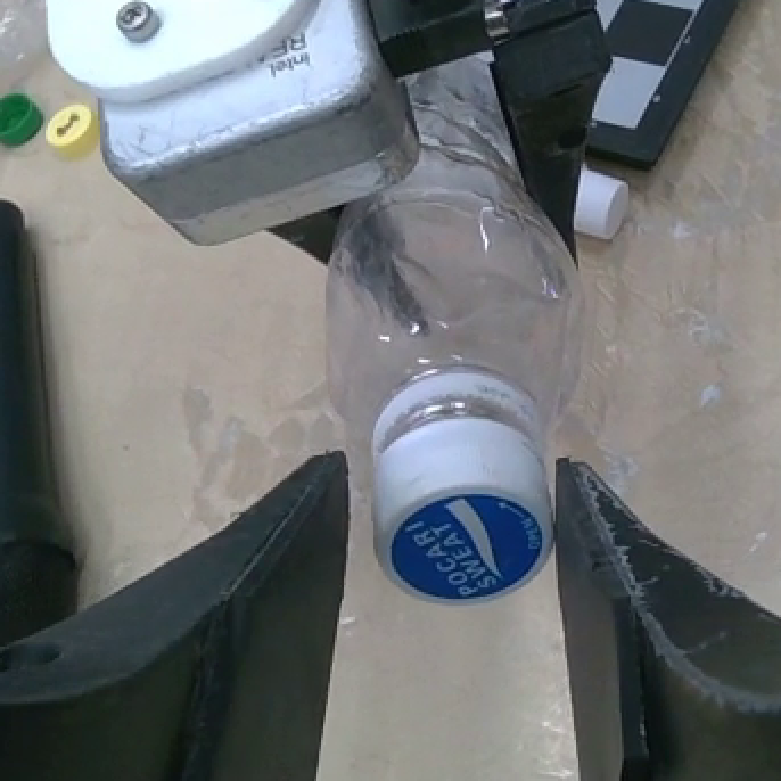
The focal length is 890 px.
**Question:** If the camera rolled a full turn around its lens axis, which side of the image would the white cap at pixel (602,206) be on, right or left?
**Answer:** right

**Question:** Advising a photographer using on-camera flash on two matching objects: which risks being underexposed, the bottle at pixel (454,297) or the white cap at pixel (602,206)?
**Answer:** the white cap

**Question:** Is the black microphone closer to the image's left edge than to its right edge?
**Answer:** yes

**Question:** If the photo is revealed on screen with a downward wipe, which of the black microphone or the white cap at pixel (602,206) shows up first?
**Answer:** the white cap

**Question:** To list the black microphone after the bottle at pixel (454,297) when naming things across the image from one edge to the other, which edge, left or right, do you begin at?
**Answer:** right

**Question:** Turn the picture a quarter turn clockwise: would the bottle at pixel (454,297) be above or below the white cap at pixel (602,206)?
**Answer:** above

